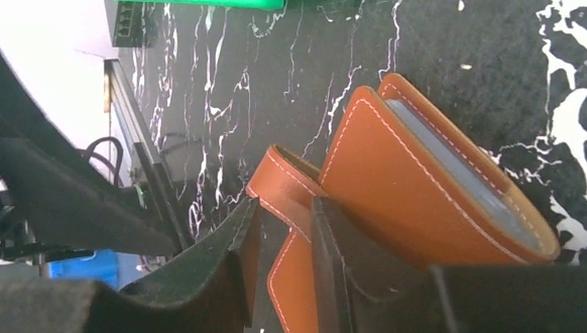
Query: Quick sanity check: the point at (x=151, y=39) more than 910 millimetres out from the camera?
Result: No
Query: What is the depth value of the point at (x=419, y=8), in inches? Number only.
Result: 5.5
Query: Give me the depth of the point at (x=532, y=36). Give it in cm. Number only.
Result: 10.8
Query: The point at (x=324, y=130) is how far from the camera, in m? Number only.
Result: 0.192
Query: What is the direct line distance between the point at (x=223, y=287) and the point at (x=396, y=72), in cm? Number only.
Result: 10.0
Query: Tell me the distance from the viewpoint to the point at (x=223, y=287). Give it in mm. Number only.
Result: 82
